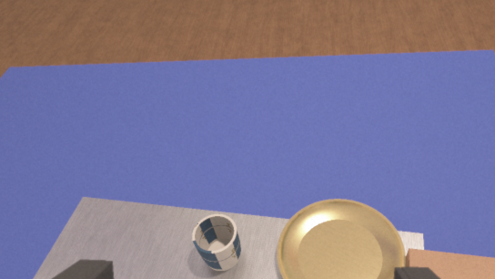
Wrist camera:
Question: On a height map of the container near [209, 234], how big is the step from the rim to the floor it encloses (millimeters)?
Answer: 45 millimeters

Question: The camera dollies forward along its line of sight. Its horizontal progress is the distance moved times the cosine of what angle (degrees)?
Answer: 45 degrees

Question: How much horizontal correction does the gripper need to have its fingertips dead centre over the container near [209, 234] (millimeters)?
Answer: 175 millimeters

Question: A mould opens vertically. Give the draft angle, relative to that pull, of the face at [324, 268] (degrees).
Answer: 90 degrees

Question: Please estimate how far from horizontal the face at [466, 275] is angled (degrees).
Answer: 0 degrees

